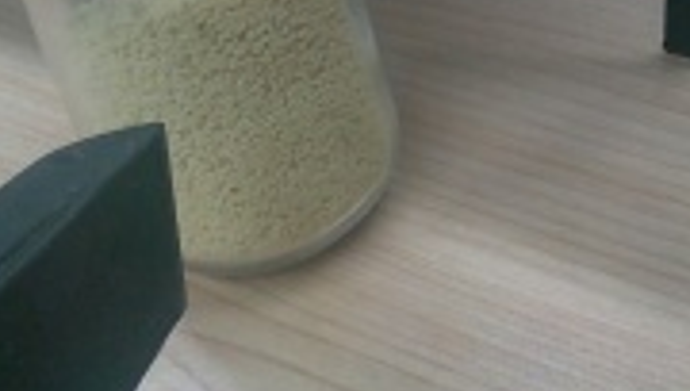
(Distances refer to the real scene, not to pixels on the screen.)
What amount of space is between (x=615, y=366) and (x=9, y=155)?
12.4 cm

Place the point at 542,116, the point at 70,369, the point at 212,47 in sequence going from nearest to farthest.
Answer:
1. the point at 70,369
2. the point at 212,47
3. the point at 542,116

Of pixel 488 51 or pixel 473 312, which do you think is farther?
pixel 488 51

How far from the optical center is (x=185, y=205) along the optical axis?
5.09 inches

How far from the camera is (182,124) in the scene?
0.119 m

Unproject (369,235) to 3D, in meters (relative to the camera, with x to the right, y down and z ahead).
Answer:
(0.005, 0.007, 0.145)

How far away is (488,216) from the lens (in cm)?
14.3

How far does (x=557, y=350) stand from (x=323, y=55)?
0.180 feet

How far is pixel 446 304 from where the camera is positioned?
13.2 centimetres

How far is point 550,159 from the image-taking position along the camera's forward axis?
0.491ft

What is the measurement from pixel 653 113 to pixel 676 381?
0.189 feet

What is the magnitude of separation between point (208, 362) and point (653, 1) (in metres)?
0.120

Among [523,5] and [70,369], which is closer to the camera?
[70,369]

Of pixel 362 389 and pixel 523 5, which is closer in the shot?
pixel 362 389

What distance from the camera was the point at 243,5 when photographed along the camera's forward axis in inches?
4.31

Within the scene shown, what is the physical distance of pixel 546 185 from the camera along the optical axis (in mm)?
145

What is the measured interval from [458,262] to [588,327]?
24 millimetres

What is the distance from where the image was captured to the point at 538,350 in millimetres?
123

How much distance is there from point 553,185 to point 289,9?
0.059 metres

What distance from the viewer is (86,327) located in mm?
70

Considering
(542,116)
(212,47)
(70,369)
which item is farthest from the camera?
(542,116)

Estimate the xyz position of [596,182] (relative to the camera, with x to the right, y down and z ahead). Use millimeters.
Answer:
(44, -2, 144)

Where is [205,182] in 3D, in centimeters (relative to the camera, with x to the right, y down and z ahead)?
(-1.9, -0.2, 12.5)
